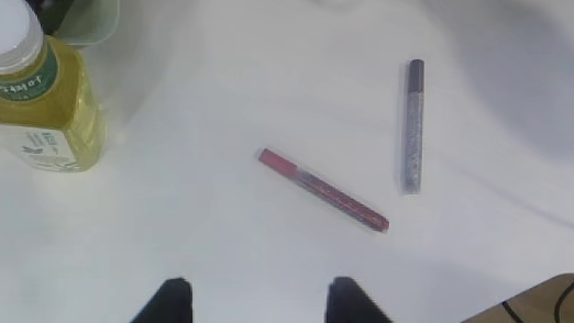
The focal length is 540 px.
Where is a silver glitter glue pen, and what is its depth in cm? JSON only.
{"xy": [415, 100], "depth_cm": 51.3}
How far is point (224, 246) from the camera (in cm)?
46.2
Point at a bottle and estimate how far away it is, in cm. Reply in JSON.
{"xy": [35, 102], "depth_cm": 31.8}
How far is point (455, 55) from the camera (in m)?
0.538
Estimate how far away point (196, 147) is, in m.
0.477
